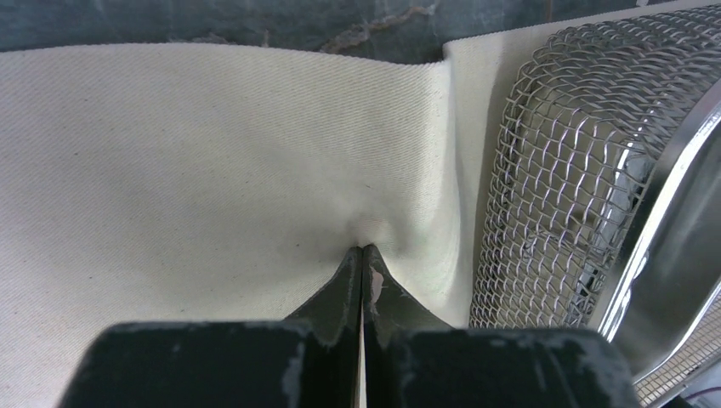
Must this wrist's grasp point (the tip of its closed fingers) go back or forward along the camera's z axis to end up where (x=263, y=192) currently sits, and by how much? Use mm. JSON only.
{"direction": "back", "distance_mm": 30}

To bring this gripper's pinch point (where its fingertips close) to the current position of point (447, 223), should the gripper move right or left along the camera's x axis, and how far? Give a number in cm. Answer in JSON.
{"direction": "right", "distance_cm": 3.7}

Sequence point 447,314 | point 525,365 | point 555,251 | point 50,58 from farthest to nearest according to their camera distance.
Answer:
point 447,314 → point 555,251 → point 50,58 → point 525,365

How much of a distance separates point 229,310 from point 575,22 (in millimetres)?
173

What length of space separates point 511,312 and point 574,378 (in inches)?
5.90

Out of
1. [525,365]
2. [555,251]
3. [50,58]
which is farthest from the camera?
[555,251]

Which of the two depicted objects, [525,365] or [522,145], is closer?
[525,365]

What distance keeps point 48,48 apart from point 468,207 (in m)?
0.152

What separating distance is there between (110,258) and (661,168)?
6.36 inches

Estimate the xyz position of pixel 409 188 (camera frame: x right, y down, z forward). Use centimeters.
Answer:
(1.6, -0.6, 13.7)

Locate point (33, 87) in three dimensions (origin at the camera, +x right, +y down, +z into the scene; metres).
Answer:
(-0.076, -0.027, 0.083)

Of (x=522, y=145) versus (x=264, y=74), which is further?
(x=522, y=145)

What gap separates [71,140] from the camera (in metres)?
0.091

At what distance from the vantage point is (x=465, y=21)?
0.401ft

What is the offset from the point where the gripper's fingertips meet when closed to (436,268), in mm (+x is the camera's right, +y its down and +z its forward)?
(34, 10, 19)

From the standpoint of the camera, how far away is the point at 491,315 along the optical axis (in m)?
0.184

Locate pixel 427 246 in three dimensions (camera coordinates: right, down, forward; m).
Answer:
(0.026, 0.018, 0.158)

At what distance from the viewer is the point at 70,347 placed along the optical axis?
0.377 ft

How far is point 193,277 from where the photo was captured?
0.401 feet

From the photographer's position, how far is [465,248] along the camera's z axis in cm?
18.0

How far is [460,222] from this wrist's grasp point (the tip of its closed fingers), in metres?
0.050

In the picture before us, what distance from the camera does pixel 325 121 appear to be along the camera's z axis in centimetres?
11.5

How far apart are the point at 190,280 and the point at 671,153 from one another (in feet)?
0.494

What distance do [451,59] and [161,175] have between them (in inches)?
3.93

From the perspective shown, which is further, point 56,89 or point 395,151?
point 395,151

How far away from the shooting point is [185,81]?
0.096 metres

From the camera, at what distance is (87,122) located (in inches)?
3.57
